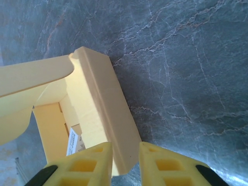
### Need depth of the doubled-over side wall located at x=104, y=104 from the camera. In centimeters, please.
The doubled-over side wall located at x=104, y=104 sits about 11.7 cm away.

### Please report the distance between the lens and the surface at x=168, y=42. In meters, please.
Its depth is about 0.110 m.

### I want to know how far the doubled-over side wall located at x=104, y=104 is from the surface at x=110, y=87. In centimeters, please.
Around 2.1 cm, point to point.

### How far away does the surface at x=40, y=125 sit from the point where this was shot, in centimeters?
Close to 21.7 cm.

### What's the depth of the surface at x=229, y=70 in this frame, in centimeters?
That's 8.7 cm.

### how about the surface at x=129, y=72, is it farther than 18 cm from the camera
no

